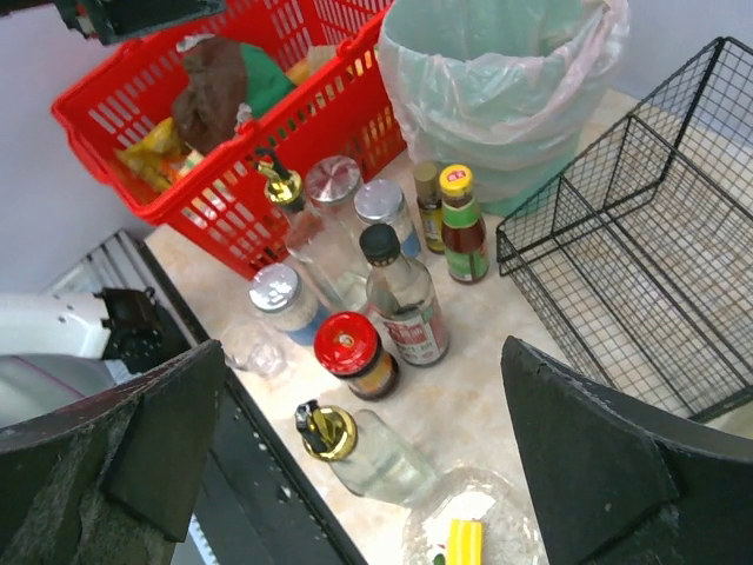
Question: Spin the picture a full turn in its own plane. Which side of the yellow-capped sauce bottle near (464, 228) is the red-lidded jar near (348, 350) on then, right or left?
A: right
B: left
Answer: B

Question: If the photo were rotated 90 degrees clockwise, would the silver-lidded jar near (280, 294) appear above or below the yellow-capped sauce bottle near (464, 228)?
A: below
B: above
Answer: B

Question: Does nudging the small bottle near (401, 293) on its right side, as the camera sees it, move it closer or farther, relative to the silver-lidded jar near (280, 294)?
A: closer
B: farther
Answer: A

